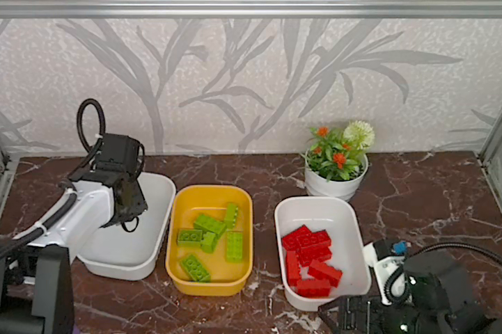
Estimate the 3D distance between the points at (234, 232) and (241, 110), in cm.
29.5
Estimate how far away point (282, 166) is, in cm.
121.4
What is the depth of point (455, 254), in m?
1.059
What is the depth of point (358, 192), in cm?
110.1
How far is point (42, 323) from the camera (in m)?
0.554
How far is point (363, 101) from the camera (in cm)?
116.3
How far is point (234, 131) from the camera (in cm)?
122.1
